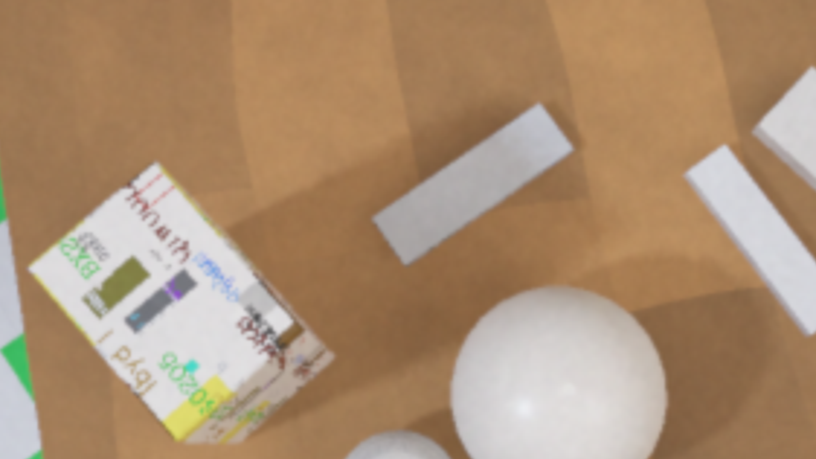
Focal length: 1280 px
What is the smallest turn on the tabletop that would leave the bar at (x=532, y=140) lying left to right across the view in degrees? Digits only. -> 35
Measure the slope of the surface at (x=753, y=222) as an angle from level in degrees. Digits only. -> 1
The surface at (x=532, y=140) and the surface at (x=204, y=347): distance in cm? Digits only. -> 16
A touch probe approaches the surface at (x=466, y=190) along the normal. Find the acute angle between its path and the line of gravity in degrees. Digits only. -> 0
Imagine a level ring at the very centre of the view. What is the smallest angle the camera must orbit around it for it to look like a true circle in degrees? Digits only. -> 9
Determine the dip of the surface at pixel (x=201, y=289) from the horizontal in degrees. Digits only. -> 0
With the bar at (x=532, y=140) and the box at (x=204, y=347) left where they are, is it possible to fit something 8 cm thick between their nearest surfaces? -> No.
